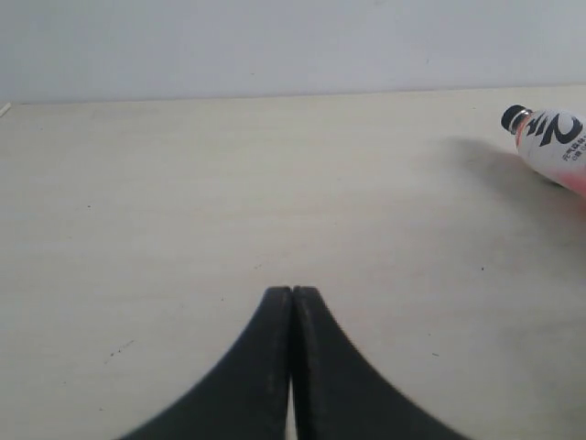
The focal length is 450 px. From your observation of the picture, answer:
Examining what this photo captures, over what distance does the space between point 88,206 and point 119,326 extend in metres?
0.167

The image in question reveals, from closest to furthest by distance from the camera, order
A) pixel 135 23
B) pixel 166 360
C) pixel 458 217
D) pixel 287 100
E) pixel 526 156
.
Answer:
pixel 166 360 → pixel 458 217 → pixel 526 156 → pixel 135 23 → pixel 287 100

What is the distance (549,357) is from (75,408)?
1.005 ft

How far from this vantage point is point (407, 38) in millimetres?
631

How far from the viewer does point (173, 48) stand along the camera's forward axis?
0.618 metres

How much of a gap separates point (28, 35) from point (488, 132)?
0.603 meters

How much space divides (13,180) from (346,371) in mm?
521

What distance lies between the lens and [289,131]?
575mm

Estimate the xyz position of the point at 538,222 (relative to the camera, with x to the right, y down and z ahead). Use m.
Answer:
(0.227, 0.021, 0.418)

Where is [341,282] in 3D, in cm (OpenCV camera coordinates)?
(4.0, 6.6, 36.0)

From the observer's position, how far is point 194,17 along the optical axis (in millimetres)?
594

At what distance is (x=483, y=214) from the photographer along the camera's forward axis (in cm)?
42.8

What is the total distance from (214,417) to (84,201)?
443 mm

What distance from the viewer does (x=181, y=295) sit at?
1.156 feet

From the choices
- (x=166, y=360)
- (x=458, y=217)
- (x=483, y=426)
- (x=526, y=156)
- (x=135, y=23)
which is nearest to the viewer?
(x=483, y=426)

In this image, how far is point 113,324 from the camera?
33.1cm

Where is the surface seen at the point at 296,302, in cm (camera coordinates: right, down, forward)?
(0.1, 2.4, 10.4)

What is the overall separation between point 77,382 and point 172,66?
45.7cm

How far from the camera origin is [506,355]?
0.305 m

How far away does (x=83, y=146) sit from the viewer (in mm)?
550

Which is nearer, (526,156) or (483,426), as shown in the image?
(483,426)

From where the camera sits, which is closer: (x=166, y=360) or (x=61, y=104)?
(x=166, y=360)

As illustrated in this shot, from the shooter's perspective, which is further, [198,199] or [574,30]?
[574,30]
